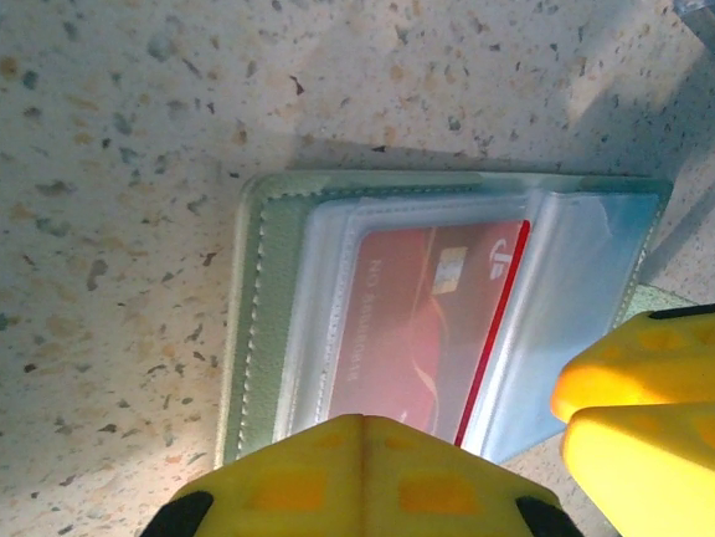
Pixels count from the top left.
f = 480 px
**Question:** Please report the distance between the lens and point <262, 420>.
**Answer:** It's roughly 4.0 in from the lens.

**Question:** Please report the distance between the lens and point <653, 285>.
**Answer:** It's roughly 8.1 in from the lens.

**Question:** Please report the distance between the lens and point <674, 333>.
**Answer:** It's roughly 5.0 in from the lens.

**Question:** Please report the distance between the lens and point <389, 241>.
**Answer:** It's roughly 3.8 in from the lens.

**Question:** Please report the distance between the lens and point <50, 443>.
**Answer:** It's roughly 3.1 in from the lens.

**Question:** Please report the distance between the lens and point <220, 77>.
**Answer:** It's roughly 2.8 in from the lens.

